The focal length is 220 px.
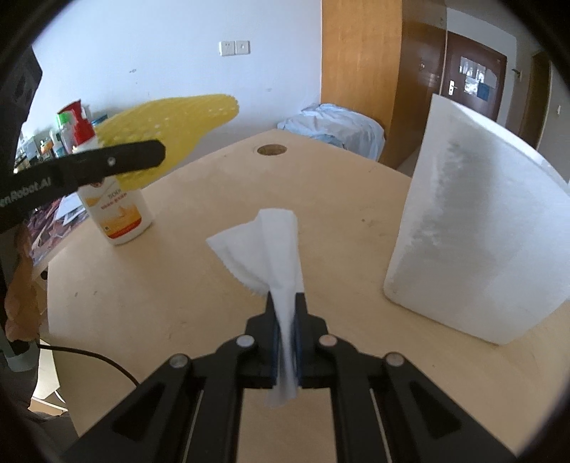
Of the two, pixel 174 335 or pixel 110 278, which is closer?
pixel 174 335

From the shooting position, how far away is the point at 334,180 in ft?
1.009

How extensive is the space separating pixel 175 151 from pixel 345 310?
0.586 ft

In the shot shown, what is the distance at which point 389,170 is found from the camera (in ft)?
1.098

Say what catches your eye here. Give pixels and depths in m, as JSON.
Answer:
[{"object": "white paper tissue", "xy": [271, 242], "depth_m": 0.127}]

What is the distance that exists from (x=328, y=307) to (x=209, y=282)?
0.110 metres

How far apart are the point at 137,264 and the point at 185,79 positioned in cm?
95.8

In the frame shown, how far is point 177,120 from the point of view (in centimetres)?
11.9

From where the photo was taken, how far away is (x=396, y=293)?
6.40 inches

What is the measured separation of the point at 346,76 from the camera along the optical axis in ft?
3.756

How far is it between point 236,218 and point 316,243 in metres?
0.100

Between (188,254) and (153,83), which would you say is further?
(153,83)

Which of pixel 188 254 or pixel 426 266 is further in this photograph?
pixel 188 254

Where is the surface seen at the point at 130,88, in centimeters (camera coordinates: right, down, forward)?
(-63.6, -63.1, 54.7)

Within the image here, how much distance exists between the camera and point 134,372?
127 mm

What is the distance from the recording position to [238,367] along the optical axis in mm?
66

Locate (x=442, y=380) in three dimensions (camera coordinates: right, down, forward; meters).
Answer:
(0.129, 0.114, 0.117)

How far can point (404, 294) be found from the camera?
0.518 ft
